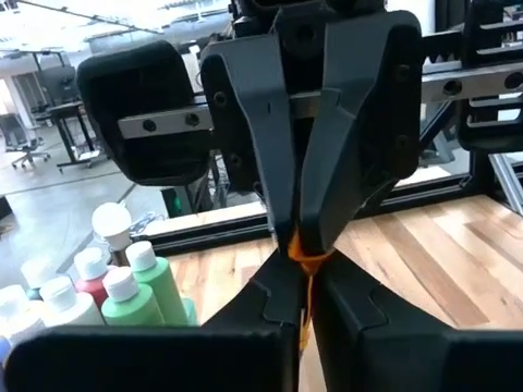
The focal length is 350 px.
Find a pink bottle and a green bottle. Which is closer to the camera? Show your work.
Pink bottle: at (89, 261), depth ≈ 37.5 cm
Green bottle: at (131, 306), depth ≈ 32.8 cm
Compare the depths: 32.8 < 37.5
Answer: green bottle
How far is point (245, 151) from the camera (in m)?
0.138
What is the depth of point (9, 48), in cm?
447.1
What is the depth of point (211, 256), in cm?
66.0
